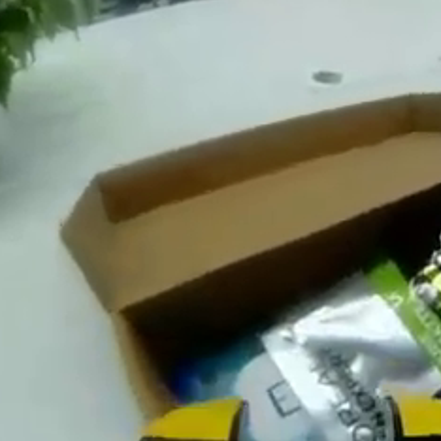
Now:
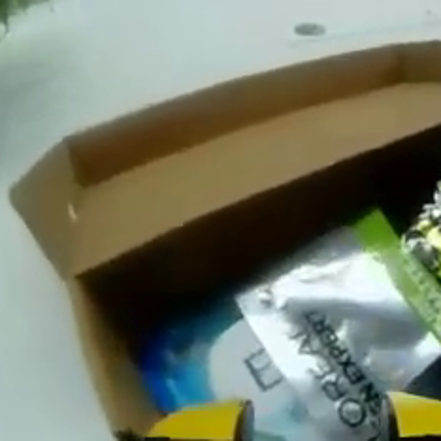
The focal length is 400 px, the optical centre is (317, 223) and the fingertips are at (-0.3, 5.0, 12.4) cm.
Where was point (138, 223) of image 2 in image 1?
[174, 264]
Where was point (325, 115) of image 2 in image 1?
[343, 164]
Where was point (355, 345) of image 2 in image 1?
[368, 378]
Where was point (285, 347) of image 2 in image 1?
[305, 379]
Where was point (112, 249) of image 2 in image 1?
[152, 287]
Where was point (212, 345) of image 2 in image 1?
[237, 376]
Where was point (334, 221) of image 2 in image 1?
[352, 267]
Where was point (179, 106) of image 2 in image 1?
[207, 151]
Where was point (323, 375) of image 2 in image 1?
[339, 404]
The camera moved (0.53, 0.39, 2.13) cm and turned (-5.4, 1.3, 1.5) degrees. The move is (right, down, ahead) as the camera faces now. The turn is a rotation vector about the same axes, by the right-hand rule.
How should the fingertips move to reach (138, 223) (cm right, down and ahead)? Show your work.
Match in image 1: (174, 264)
Lens distortion: too large to triangulate
Depth ≈ 15.7 cm
Right of the camera ≈ -7.6 cm
Down from the camera ≈ 0.0 cm
From the fingertips = (right, down, depth) - fingertips = (-7.6, 0.0, 15.7) - (-0.3, 5.0, 12.4) = (-7.3, -5.0, 3.3) cm
Would the fingertips close on that exact spot? no
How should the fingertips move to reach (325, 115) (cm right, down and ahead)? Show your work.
Match in image 1: (343, 164)
Lens distortion: too large to triangulate
Depth ≈ 29.4 cm
Right of the camera ≈ 0.6 cm
Down from the camera ≈ -8.1 cm
From the fingertips = (right, down, depth) - fingertips = (0.6, -8.1, 29.4) - (-0.3, 5.0, 12.4) = (0.9, -13.1, 17.0) cm
Would the fingertips close on that exact spot? no
